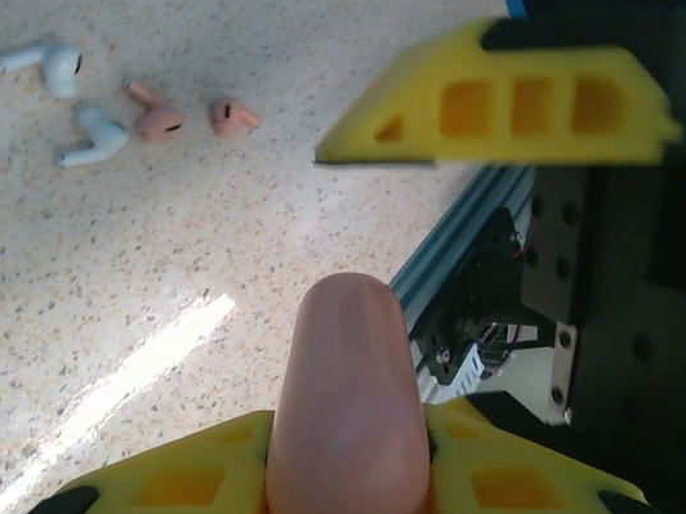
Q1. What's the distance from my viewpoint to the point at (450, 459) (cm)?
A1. 6.8 cm.

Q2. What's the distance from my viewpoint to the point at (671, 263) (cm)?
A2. 12.0 cm.

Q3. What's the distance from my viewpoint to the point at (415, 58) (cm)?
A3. 9.4 cm.

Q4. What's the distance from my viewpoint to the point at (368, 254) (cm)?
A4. 37.6 cm.

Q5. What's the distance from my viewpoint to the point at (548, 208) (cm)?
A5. 14.9 cm.

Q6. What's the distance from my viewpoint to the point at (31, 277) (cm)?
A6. 21.2 cm.

